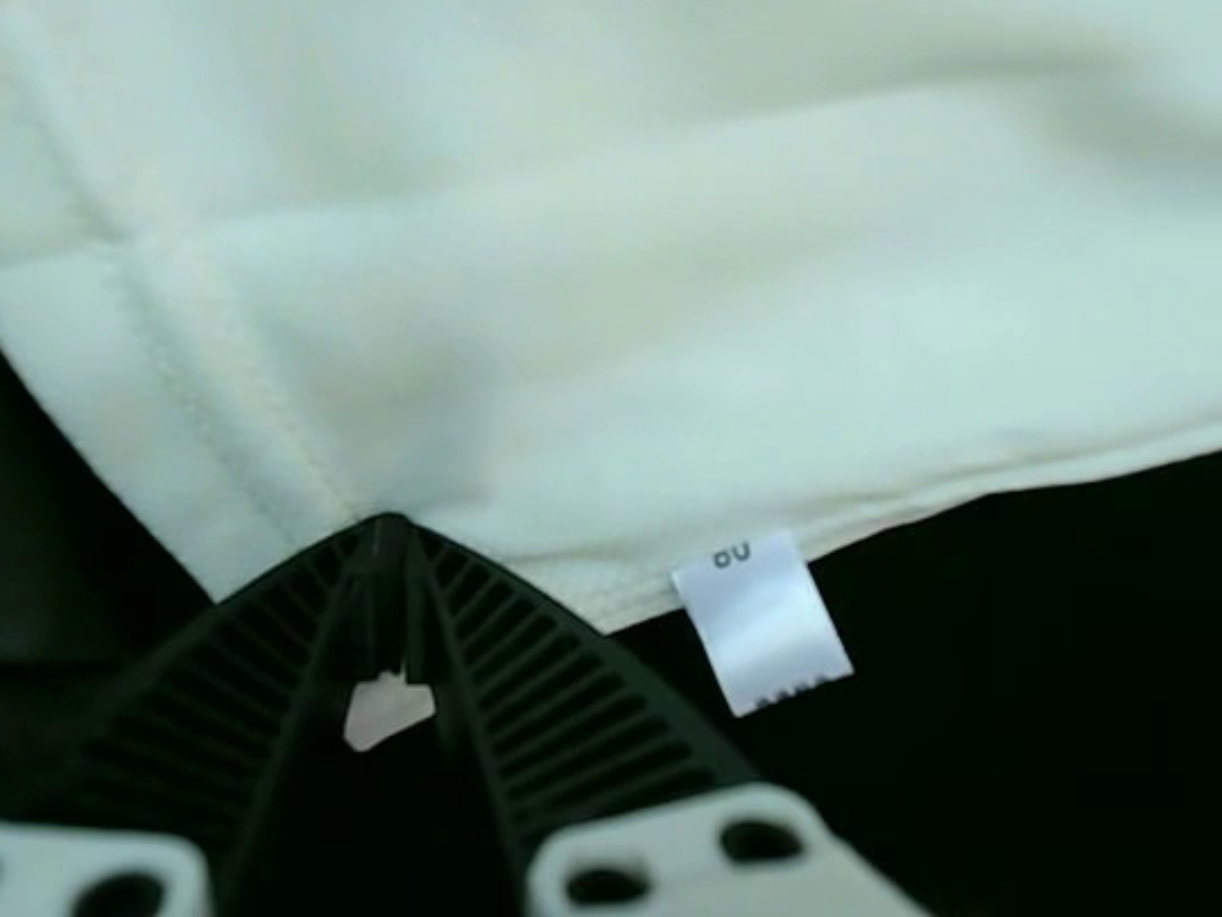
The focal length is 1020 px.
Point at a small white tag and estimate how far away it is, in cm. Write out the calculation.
Location: (752, 650)
Opposite edges: (728, 549), (794, 693)
Apparent span = √((794 − 728)² + (693 − 549)²) = 158 px
True span ≈ 2.2 cm
Distance from the camera = focal length × true span ÷ apparent span = 1020 × 2.2 ÷ 158 = 14.2 cm
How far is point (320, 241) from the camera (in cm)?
13.2
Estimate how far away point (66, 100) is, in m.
0.126
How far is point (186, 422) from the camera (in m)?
0.137
